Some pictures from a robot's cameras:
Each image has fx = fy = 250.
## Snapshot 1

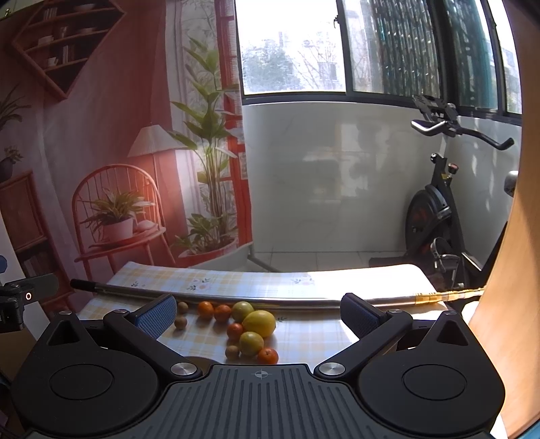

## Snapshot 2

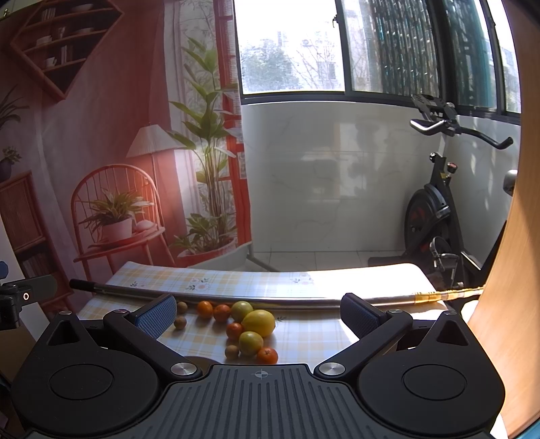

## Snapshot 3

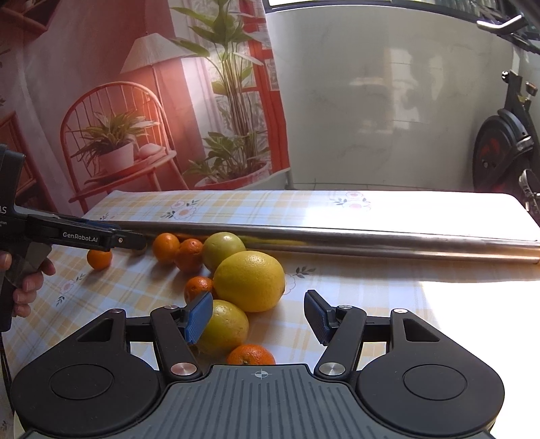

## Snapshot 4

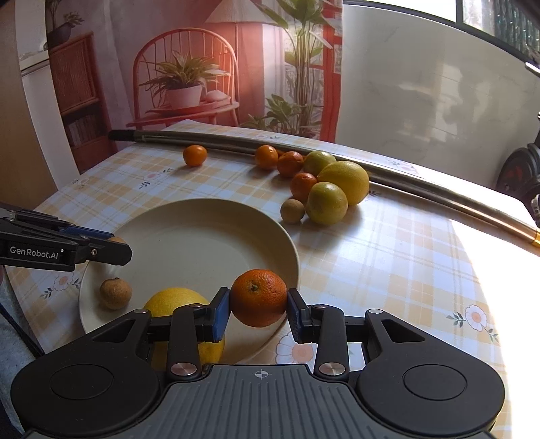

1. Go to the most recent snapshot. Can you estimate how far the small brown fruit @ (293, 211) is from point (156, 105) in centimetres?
87 centimetres or so.
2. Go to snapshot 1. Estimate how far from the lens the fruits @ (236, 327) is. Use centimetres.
I'd estimate 47 centimetres.
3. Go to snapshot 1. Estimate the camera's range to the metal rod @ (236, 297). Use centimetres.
That's 56 centimetres.
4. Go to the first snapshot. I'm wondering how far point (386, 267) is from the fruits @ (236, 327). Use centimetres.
The distance is about 46 centimetres.
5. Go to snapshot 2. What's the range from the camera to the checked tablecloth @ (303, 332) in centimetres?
The camera is 48 centimetres from the checked tablecloth @ (303, 332).
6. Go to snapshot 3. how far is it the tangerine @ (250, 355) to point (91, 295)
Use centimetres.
They're about 25 centimetres apart.
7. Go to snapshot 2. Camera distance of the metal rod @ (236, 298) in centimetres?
Somewhere near 56 centimetres.
